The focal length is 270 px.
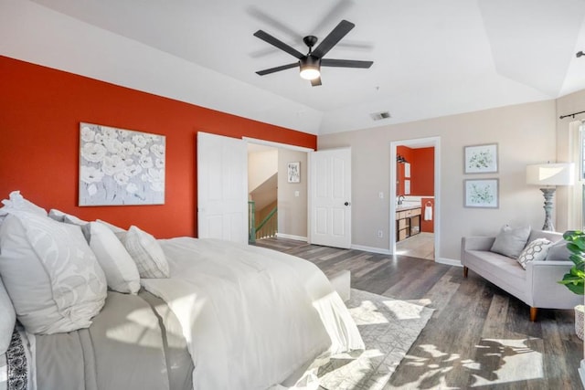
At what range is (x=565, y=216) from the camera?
3.64 metres

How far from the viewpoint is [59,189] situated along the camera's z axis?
9.59 feet

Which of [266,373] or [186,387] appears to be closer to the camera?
[186,387]

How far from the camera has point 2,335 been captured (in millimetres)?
901

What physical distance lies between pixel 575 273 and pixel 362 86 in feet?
10.8

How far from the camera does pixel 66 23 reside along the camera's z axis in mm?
2600

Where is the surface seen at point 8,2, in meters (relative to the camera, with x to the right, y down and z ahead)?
(-2.38, -1.62, 2.30)

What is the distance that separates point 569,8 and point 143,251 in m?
3.57

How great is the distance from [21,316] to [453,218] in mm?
5136

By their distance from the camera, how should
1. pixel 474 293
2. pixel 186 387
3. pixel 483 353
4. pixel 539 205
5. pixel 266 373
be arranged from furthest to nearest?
1. pixel 539 205
2. pixel 474 293
3. pixel 483 353
4. pixel 266 373
5. pixel 186 387

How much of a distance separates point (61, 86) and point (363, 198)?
16.0 ft

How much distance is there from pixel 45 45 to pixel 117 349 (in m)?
3.10

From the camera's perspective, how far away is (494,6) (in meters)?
2.31

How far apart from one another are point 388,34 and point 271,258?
2529mm

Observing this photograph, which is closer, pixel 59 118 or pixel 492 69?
pixel 59 118

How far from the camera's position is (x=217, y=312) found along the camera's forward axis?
141cm

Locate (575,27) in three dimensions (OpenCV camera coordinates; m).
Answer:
(2.41, -1.42, 2.34)

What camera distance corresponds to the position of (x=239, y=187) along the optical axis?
4.58 m

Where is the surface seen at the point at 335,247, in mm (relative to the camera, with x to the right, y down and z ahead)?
(896, 1117, 5785)

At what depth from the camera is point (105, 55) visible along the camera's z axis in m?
2.98

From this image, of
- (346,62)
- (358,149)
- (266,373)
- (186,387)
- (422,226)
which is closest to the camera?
(186,387)

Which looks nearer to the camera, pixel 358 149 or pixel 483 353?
pixel 483 353

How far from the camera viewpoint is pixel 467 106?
437cm
